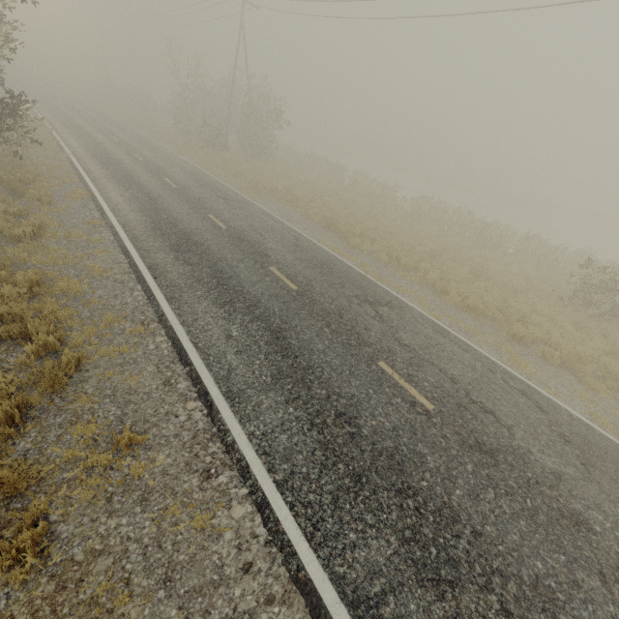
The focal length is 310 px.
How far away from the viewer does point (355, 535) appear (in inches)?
162

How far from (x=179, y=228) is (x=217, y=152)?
21546 mm

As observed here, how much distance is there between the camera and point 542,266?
1820 cm

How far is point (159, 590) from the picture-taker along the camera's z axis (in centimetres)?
341

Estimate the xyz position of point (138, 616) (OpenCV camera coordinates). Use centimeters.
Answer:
(-177, 318, 321)

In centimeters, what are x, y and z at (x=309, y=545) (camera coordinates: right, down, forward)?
(-1, 299, 393)

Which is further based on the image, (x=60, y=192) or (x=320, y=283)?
(x=60, y=192)

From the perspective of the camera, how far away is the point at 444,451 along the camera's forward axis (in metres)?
5.48

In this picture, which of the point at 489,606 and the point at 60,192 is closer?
the point at 489,606

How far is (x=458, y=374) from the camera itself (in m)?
7.54

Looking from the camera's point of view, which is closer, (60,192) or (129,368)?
(129,368)

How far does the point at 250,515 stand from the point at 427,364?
5220 mm

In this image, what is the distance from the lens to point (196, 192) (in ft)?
51.9

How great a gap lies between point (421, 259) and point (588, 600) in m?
12.6

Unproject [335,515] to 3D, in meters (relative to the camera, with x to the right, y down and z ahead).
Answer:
(0.35, 2.84, 4.26)

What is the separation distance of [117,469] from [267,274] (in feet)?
21.5

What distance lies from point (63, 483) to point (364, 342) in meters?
6.07

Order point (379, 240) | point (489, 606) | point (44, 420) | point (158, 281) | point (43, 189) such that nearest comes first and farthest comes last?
point (489, 606) < point (44, 420) < point (158, 281) < point (43, 189) < point (379, 240)

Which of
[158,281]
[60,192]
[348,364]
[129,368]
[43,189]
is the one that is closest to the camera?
[129,368]

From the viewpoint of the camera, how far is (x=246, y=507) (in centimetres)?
426

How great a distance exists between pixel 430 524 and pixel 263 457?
2574 mm

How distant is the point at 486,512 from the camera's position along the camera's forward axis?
4.70m

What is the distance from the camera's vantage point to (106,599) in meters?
3.27
